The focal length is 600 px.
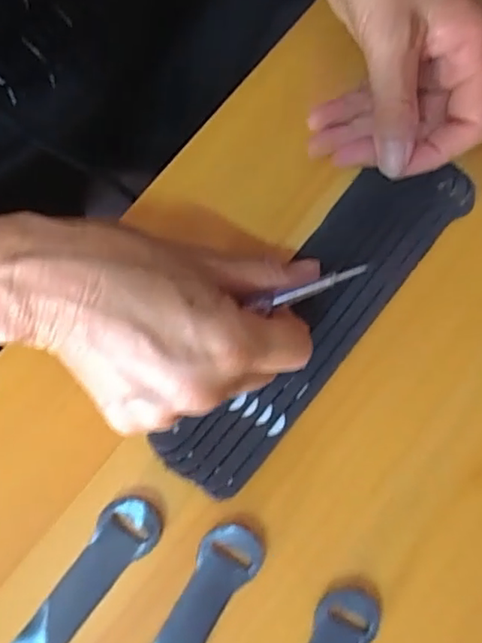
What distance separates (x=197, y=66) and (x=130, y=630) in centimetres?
37.8

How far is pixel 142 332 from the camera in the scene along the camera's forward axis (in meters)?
0.225

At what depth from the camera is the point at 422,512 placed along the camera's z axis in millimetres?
273

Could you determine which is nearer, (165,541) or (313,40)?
(165,541)

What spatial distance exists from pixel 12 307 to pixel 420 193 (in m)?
0.203

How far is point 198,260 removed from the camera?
24.4cm

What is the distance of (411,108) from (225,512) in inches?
7.98

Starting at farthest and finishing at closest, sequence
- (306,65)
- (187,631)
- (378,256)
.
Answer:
(306,65)
(378,256)
(187,631)

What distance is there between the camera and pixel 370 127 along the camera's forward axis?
0.302 meters

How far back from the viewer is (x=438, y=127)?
0.966ft

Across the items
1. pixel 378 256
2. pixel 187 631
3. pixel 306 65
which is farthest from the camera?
pixel 306 65

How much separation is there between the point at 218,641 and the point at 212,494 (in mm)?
61

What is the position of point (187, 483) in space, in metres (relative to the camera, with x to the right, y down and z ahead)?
(-0.024, 0.074, 0.273)

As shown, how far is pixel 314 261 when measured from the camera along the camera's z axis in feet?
0.943

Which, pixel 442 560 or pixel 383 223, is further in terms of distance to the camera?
pixel 383 223

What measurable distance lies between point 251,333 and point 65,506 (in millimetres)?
124

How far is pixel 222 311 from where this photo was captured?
0.755ft

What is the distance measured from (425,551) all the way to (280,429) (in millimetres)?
83

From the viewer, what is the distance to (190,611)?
0.261 m

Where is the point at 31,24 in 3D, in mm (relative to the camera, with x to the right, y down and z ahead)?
(-115, -163, 326)

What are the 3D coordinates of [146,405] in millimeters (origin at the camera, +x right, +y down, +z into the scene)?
(-37, 33, 235)

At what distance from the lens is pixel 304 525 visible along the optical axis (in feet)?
0.890

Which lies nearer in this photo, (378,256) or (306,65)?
(378,256)
